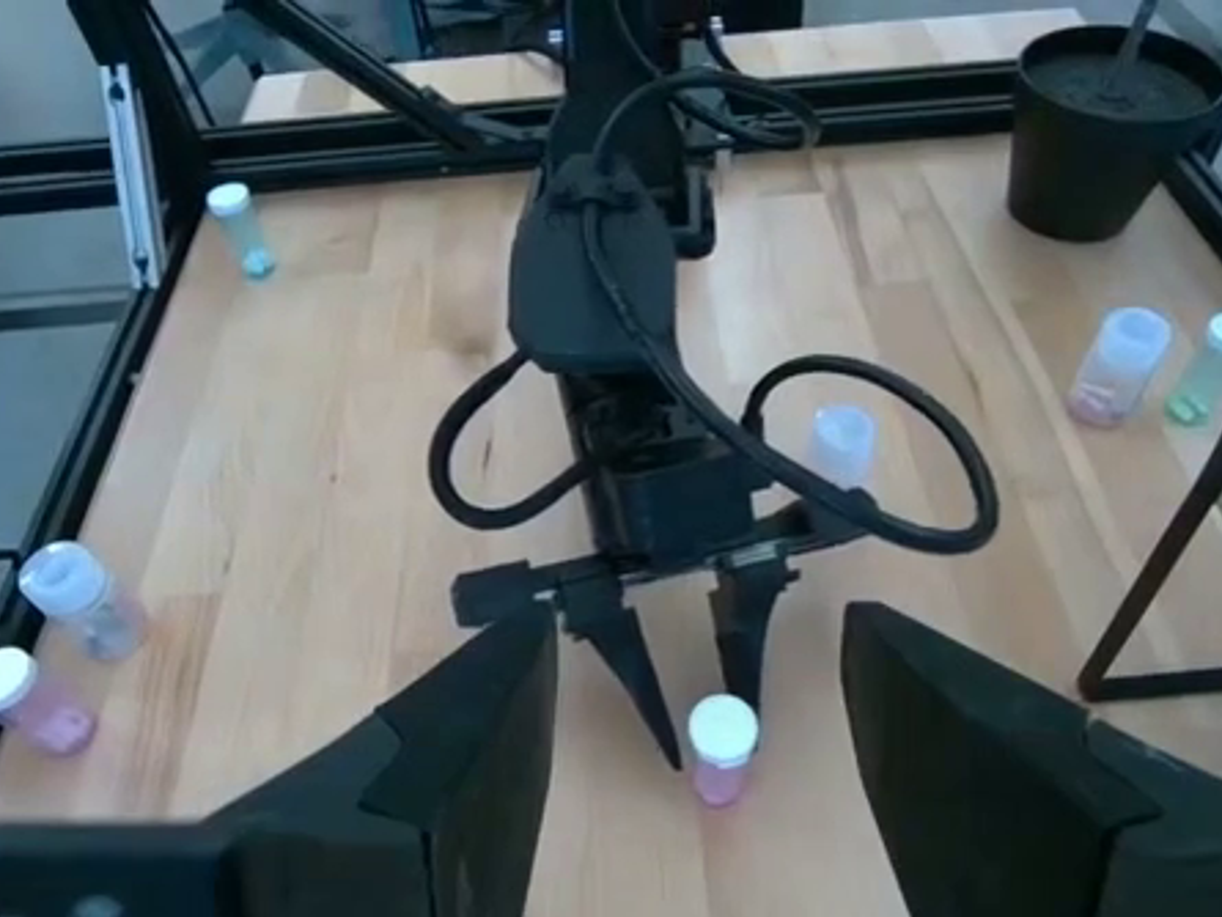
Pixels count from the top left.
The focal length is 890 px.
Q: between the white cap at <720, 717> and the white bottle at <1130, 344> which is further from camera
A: the white bottle
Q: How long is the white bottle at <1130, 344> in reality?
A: 67mm
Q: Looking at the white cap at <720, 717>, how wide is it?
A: 26mm
